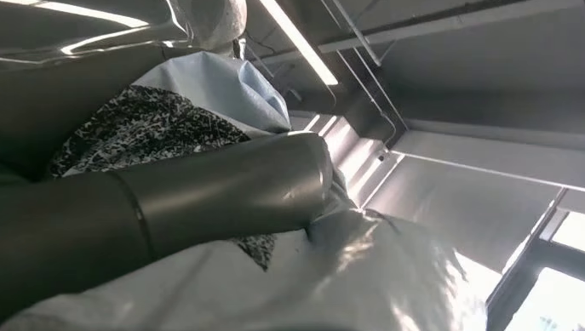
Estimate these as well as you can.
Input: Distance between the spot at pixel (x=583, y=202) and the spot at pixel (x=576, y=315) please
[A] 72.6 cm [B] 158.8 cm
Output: [A] 72.6 cm
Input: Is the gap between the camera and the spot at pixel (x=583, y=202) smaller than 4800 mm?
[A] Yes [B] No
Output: [A] Yes
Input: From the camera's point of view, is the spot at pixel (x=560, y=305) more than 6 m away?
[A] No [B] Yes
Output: [A] No
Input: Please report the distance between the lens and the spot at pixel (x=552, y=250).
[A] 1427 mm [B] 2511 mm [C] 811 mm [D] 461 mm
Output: [B] 2511 mm
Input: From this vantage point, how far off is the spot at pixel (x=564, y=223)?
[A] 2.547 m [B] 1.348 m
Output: [A] 2.547 m
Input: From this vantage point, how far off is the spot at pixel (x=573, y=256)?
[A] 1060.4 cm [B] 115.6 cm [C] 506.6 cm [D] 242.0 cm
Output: [D] 242.0 cm
